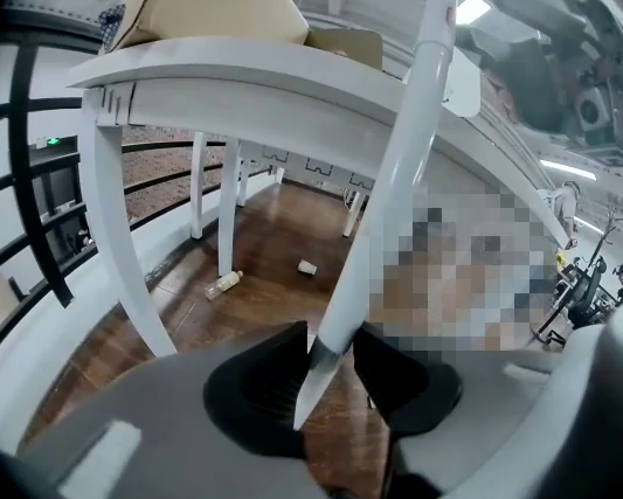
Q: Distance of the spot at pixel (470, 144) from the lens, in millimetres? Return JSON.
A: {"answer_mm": 91}
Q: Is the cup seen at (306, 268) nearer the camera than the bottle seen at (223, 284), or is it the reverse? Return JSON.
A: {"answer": "bottle"}
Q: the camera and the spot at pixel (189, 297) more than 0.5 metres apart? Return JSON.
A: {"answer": true}
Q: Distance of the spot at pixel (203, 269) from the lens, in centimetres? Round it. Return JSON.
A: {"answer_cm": 90}
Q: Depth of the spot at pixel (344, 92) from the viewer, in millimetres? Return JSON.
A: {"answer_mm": 86}
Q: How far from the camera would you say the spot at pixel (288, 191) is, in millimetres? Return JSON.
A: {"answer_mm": 2639}
